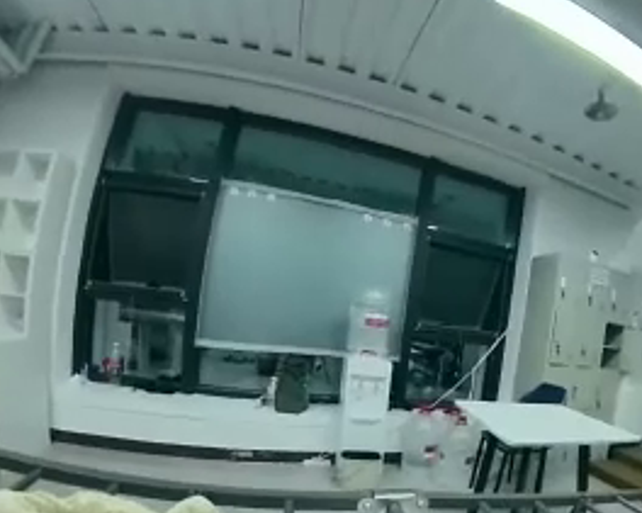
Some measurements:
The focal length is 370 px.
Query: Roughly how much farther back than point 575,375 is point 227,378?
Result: approximately 0.71 m
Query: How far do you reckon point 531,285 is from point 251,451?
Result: approximately 2.52 m
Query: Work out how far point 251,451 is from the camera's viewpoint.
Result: approximately 2.47 m
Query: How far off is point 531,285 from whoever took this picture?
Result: approximately 2.70 m
